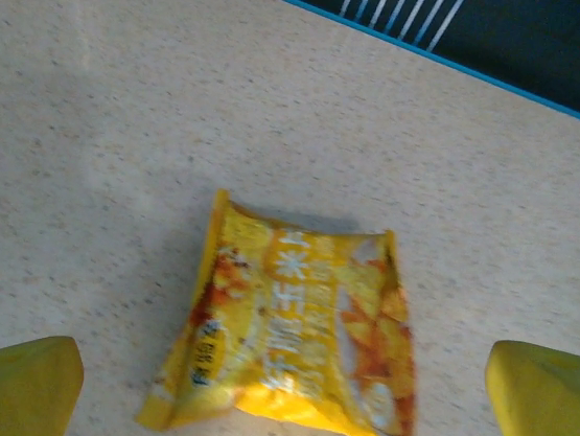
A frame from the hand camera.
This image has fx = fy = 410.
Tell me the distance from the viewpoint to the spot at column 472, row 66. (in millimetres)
Estimated at 479 millimeters.
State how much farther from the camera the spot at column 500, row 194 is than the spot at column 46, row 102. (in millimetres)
I'd say 76 millimeters.
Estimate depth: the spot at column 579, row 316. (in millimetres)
The spot at column 579, row 316 sits about 317 millimeters away.
